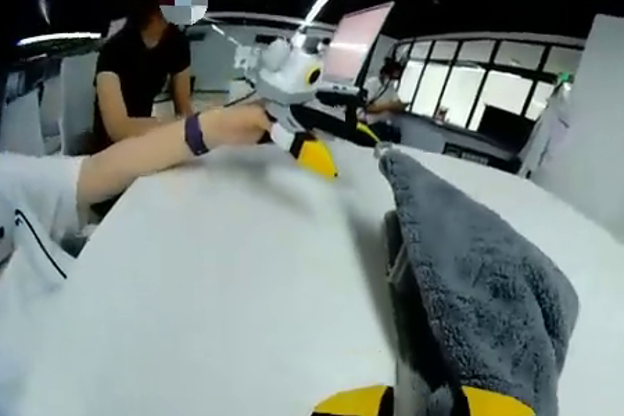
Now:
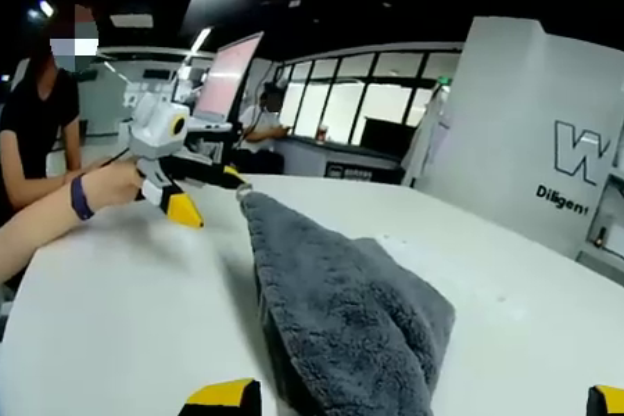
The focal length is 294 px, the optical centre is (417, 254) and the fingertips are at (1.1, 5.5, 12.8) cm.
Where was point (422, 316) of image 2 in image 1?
[561, 303]
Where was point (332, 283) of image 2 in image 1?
[480, 253]
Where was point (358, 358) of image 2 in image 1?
[502, 332]
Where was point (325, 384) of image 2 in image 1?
[468, 353]
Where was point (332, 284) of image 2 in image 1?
[480, 254]
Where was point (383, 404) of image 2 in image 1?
[521, 383]
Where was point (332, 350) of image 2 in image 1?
[477, 319]
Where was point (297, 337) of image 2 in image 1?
[443, 299]
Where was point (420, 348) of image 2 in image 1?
[556, 335]
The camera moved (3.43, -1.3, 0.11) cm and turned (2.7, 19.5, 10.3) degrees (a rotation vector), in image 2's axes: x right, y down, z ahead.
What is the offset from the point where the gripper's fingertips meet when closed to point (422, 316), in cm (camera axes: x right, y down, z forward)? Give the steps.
In image 1: (561, 303)
Lens distortion: too large to triangulate
Depth ≈ 20.1 cm
Right of the camera = (x − centre x) × depth ÷ focal length = (422 − 417) × 20.1 ÷ 294 = 0.3 cm
Down from the camera = (y − centre y) × depth ÷ focal length = (316 − 254) × 20.1 ÷ 294 = 4.2 cm
Offset = (right, down, depth) − fingertips = (0.3, 4.2, 20.1) − (1.1, 5.5, 12.8) = (-0.8, -1.3, 7.3) cm
If I closed now, would that point be between the fingertips? no
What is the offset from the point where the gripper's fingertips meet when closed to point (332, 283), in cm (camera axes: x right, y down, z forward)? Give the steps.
In image 1: (480, 253)
Lens distortion: too large to triangulate
Depth ≈ 19.4 cm
Right of the camera ≈ -5.8 cm
Down from the camera ≈ 2.0 cm
Offset = (right, down, depth) − fingertips = (-5.8, 2.0, 19.4) − (1.1, 5.5, 12.8) = (-6.9, -3.5, 6.6) cm
If I closed now, would that point be between the fingertips? no
